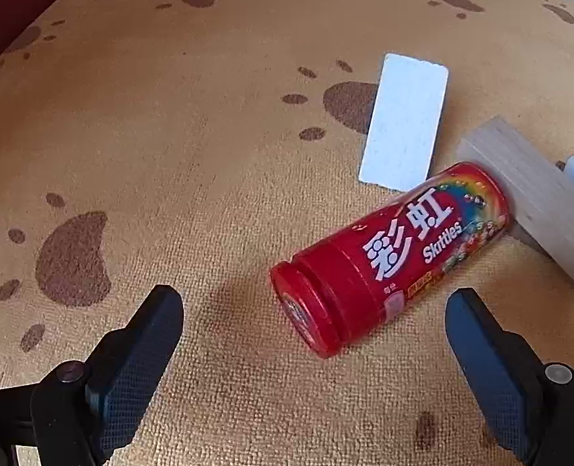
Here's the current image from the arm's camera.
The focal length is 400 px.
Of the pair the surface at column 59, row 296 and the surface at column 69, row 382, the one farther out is the surface at column 59, row 296.
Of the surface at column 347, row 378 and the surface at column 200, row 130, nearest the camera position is the surface at column 347, row 378.
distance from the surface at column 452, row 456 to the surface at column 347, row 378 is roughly 4.6 cm
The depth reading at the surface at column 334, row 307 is 11.3 cm.
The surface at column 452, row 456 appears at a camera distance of 10.9 cm.
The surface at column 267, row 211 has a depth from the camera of 16.1 cm.
